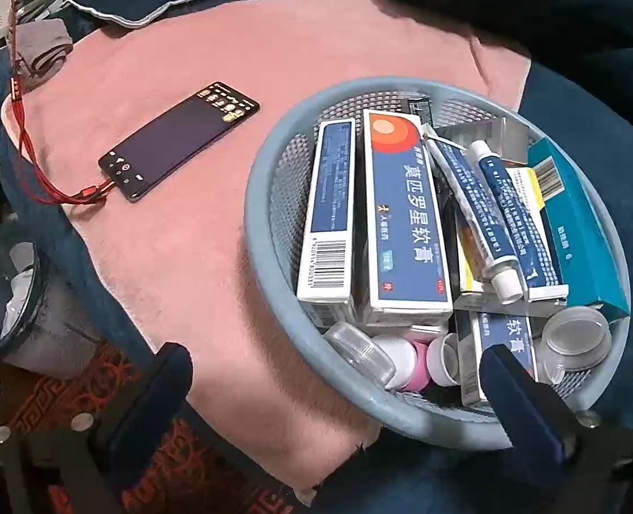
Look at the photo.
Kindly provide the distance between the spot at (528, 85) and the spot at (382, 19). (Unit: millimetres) Straight line: 275 millimetres.
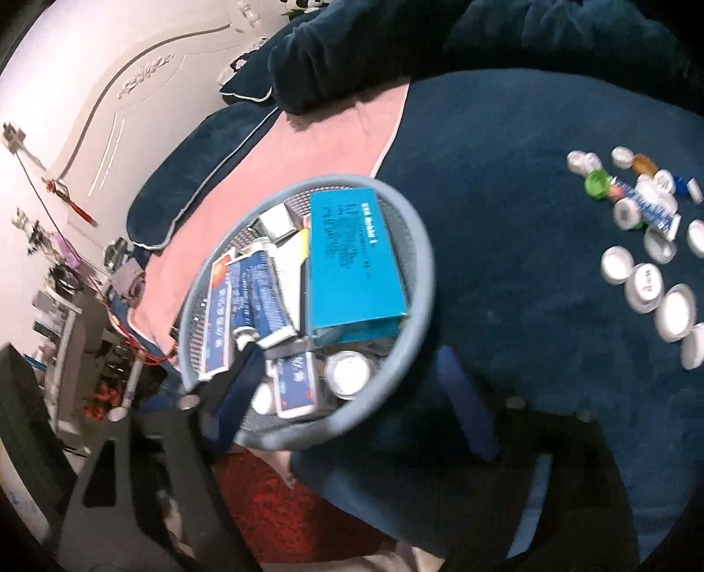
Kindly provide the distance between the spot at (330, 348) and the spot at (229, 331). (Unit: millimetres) Straight line: 85 millimetres.
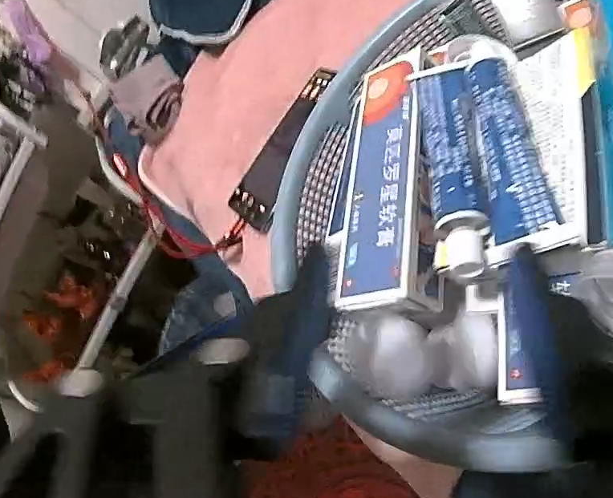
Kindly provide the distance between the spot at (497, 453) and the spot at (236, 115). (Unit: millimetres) Straight line: 449 millimetres.
